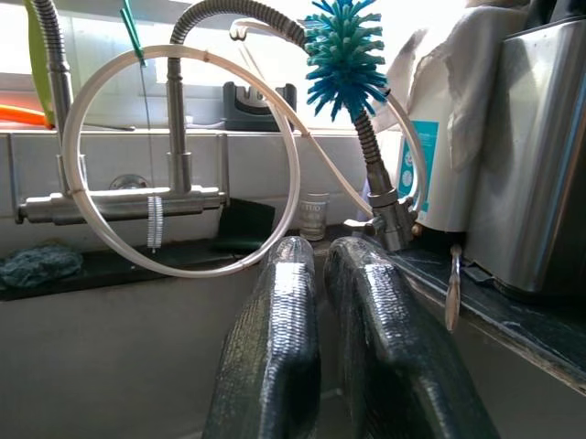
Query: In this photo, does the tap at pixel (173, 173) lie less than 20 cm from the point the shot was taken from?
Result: No.
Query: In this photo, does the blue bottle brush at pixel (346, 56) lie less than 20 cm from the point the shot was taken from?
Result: No.
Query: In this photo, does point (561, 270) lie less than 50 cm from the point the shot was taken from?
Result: Yes.
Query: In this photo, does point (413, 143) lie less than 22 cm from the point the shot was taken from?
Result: No.
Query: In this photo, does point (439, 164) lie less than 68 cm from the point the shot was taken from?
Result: Yes.
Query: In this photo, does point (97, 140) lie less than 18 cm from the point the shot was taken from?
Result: No.
